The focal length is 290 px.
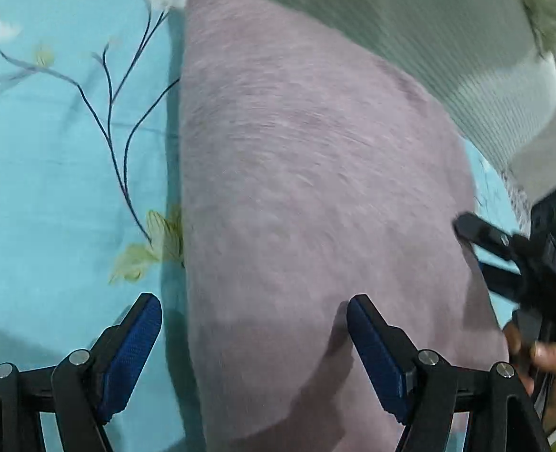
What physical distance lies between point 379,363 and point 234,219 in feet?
0.238

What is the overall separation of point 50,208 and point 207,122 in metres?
0.076

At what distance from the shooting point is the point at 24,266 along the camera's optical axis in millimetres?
74

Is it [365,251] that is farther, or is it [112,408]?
[365,251]

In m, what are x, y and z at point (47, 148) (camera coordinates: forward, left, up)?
(0.090, 0.095, 0.031)

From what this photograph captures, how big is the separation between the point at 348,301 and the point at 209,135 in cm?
9.1

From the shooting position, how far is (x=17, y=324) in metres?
0.066

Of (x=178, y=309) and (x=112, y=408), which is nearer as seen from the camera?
(x=112, y=408)

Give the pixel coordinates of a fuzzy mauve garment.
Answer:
(308, 161)

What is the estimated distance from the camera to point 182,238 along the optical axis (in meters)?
0.116

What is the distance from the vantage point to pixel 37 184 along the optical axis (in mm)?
85

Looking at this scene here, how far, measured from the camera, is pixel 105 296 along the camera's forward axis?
0.296ft

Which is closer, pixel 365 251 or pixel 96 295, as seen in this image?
pixel 96 295

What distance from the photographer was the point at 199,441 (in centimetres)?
9.2

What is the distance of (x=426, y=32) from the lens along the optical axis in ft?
0.707

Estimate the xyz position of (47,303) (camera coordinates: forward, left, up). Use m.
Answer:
(0.076, 0.079, -0.028)

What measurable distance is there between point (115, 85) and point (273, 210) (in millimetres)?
100

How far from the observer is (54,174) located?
0.295 ft
